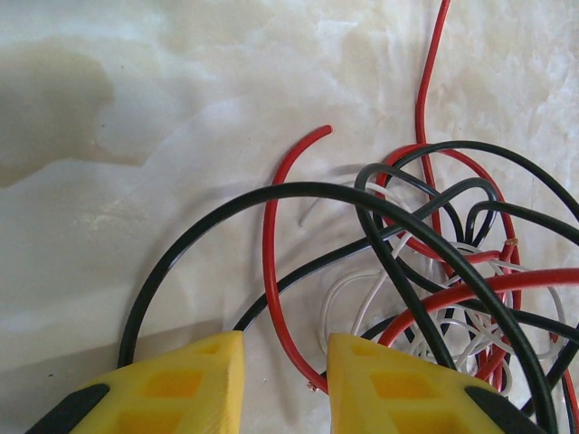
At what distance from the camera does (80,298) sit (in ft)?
0.253

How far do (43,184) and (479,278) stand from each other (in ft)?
0.299

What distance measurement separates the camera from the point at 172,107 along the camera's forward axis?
8.9cm

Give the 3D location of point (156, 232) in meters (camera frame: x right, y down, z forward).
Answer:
(-0.031, 0.003, 0.087)

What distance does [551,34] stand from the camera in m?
0.247

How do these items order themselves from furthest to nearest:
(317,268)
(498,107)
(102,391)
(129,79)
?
(498,107), (317,268), (129,79), (102,391)

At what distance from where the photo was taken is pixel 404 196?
5.81 inches

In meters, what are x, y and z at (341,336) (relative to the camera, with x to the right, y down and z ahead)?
(0.014, 0.029, 0.087)

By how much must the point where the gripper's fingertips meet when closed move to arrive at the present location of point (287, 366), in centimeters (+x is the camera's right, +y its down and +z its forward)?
(0.0, 1.2, 1.8)

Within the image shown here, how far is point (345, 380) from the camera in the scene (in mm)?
71

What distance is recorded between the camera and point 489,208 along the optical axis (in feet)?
0.495

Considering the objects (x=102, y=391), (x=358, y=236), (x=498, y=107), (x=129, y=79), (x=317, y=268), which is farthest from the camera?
(x=498, y=107)

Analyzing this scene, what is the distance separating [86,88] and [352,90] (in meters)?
0.086

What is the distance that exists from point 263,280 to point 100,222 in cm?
4.7

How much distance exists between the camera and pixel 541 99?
23.8 cm

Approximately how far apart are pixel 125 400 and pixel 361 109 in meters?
0.115

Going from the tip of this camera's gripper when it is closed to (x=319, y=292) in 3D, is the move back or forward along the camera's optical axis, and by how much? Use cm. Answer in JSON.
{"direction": "forward", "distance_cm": 2.6}

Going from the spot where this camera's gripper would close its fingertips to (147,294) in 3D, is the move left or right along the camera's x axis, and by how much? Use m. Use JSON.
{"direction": "left", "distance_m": 0.033}

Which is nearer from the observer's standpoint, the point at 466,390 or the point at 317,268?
the point at 466,390

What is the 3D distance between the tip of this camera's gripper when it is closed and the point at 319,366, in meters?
0.033

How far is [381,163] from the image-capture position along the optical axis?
13.8 cm

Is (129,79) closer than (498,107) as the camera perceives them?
Yes

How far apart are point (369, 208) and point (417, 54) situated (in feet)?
0.354

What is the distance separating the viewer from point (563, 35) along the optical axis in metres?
0.262

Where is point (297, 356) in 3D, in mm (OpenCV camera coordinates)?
(4, 40, 103)

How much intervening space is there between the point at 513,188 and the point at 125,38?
220mm

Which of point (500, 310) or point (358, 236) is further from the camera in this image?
point (358, 236)
